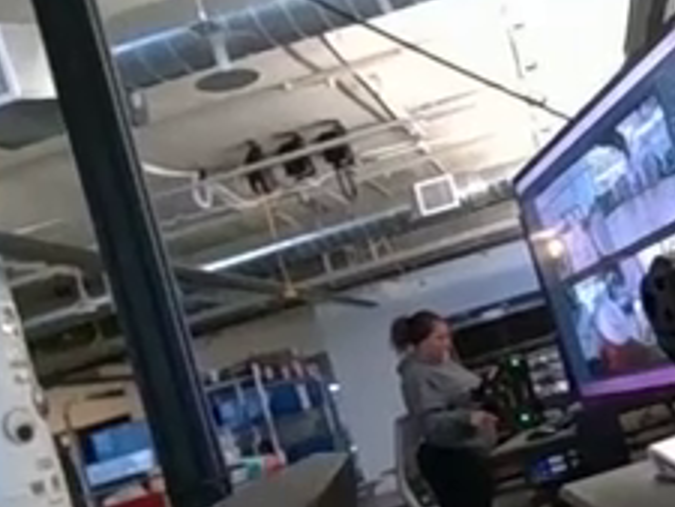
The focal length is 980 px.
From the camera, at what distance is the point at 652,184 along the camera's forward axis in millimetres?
1161

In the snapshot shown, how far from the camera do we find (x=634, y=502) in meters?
1.21

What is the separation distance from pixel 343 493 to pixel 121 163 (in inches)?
26.20

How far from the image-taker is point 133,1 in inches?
158.33

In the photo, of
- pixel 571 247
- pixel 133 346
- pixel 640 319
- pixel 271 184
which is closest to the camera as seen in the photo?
pixel 133 346

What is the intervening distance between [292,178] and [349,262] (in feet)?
1.84

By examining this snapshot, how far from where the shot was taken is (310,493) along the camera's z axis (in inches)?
3.80

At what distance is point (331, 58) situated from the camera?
4907 mm

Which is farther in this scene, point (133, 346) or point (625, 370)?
point (625, 370)

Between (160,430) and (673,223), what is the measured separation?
678 mm

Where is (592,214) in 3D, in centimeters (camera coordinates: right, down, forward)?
(36.8, -5.8, 137.2)

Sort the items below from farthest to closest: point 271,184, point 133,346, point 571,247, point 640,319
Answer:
point 271,184
point 571,247
point 640,319
point 133,346

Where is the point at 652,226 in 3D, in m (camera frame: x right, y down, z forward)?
(0.395, -0.036, 1.180)

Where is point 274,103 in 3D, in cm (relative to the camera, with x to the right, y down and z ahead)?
(-28.9, -76.5, 528.3)

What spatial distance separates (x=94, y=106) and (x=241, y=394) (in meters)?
4.85

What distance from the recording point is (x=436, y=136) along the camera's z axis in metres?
5.58

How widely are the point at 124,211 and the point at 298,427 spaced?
4825mm

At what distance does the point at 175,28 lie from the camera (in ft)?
12.09

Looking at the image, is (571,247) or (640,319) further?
(571,247)

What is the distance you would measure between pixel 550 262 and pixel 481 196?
3.91 m

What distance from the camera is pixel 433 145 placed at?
18.266 feet

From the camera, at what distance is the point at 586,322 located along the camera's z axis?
4.822ft
